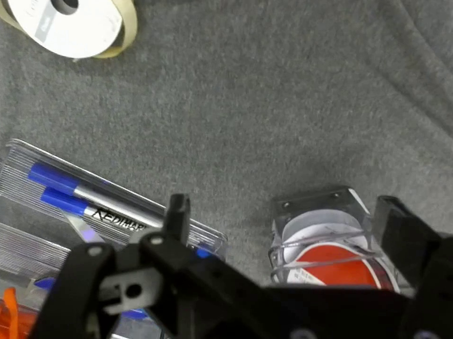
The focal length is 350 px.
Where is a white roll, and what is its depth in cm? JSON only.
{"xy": [76, 34], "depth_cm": 25.8}
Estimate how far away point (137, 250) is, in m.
0.12
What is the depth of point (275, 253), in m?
0.32
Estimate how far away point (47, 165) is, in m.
0.34
